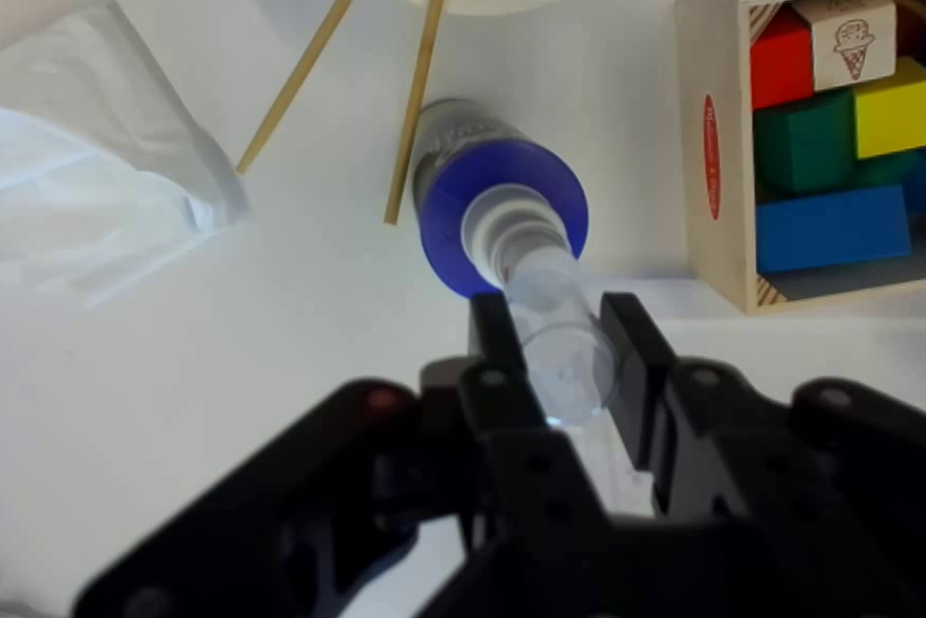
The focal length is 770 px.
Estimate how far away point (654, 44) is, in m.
0.353
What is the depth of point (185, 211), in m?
0.354
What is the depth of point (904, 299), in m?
0.389
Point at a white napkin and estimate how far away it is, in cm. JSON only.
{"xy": [72, 177], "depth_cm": 33.9}
